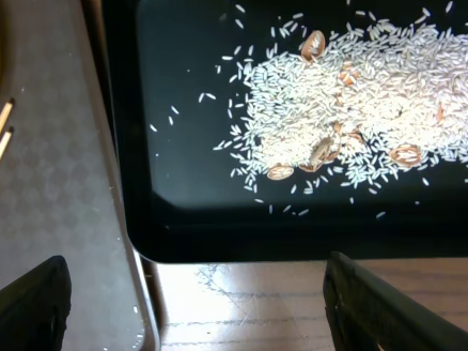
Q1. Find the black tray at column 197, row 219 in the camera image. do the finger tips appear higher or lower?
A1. Lower.

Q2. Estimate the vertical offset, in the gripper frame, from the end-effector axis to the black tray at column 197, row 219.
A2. Down: 7.8 cm.

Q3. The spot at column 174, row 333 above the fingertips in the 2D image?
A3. No.

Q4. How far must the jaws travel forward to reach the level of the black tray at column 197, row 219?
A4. 14.4 cm.

